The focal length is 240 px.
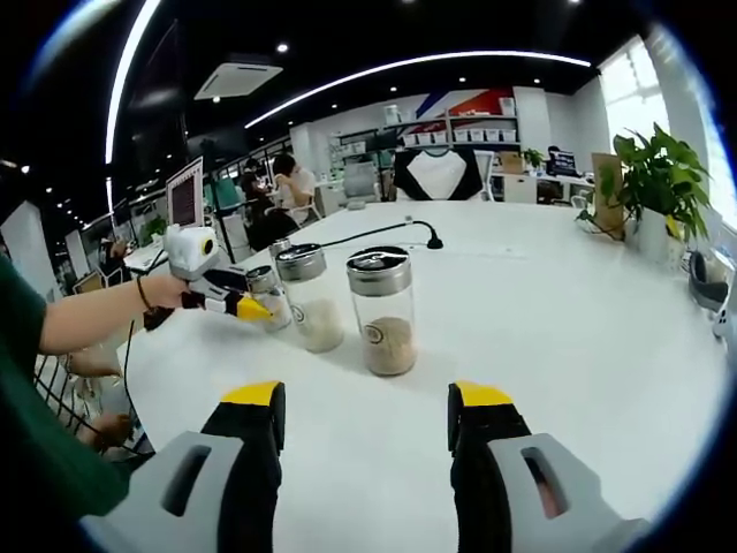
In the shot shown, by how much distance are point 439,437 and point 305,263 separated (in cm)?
20.3

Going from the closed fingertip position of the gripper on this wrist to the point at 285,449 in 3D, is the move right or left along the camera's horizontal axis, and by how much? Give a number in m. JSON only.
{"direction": "left", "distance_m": 0.082}

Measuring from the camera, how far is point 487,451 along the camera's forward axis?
0.050m

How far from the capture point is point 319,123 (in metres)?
5.366

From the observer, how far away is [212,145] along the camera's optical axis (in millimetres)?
1443

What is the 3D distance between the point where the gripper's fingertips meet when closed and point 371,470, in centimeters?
9.7

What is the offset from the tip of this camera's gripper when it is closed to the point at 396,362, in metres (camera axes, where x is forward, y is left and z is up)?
(0.096, -0.018, -0.029)

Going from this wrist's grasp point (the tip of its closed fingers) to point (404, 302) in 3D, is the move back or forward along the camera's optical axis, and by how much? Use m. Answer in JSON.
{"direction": "forward", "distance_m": 0.072}

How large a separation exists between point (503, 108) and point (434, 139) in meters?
1.656

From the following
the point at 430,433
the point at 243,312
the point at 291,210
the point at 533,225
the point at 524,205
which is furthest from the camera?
the point at 291,210

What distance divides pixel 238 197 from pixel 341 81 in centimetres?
311.4

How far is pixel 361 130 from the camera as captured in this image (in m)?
5.055

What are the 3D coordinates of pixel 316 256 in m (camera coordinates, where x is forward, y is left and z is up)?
(0.242, 0.051, 0.020)

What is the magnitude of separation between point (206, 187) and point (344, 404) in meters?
1.996

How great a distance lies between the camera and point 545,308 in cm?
27.2

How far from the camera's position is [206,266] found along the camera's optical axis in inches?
12.08

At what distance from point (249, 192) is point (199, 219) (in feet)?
10.519

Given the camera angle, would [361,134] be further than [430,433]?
Yes

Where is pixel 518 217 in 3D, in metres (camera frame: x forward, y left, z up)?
(0.676, -0.507, 0.194)

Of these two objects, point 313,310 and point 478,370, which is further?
point 313,310

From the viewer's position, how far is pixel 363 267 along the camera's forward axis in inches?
7.47

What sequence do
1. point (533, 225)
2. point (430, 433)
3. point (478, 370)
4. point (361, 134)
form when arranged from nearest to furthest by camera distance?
point (430, 433) < point (478, 370) < point (533, 225) < point (361, 134)

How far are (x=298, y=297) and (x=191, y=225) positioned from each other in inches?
26.30

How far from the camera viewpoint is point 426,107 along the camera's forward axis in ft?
13.940

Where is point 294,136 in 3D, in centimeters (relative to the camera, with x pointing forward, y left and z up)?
(553.6, 191.7, 371.8)

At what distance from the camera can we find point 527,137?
3317 mm
